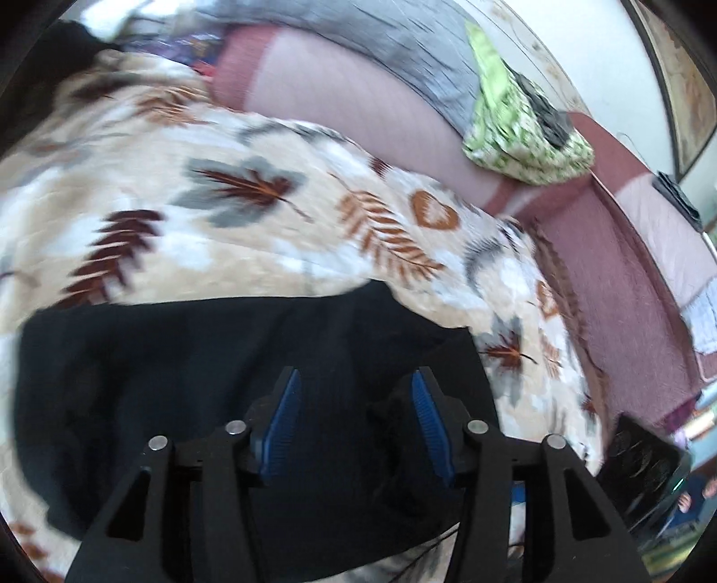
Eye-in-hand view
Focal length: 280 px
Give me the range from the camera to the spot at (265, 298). The camera is 0.184m from the spot at (265, 298).
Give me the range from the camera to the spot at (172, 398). The camera is 0.115m from the spot at (172, 398).
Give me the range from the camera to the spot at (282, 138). The camera is 0.338m from the spot at (282, 138).
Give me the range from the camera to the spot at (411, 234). The camera is 0.355m from the spot at (411, 234).
